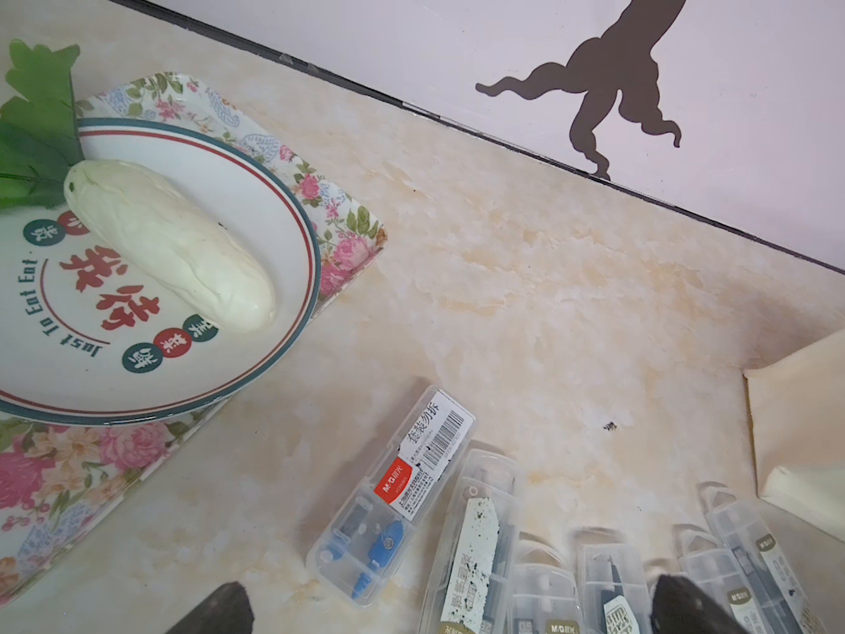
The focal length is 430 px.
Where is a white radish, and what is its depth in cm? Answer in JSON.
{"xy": [168, 246], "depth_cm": 22.0}
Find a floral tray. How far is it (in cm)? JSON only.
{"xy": [31, 503], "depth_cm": 19.6}
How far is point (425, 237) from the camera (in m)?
0.360
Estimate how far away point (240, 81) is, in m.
0.368
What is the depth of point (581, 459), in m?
0.313
